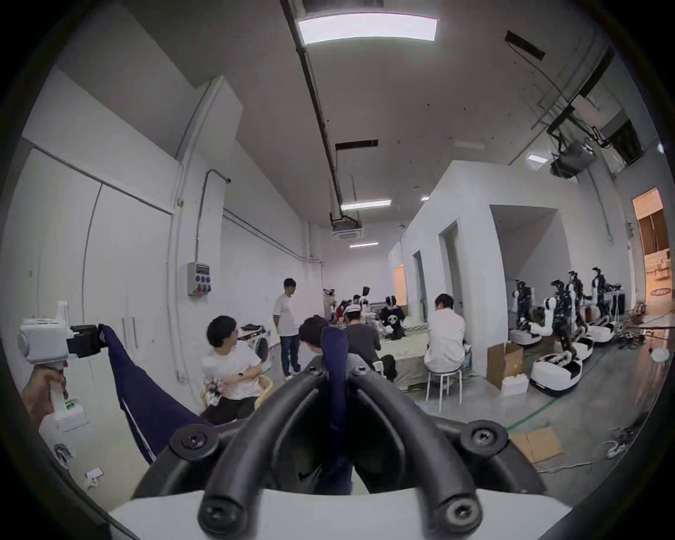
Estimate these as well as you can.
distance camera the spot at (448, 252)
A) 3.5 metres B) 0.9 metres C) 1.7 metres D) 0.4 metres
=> A
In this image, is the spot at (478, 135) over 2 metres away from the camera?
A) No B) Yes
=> B
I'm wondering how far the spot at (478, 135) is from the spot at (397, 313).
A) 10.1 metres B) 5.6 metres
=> B
